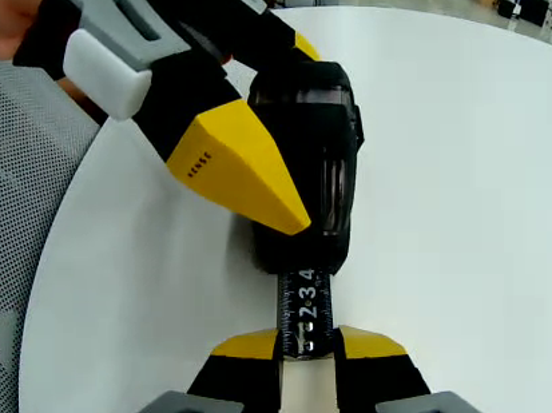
the short exposed blade width (real) (centimetres): 2.2
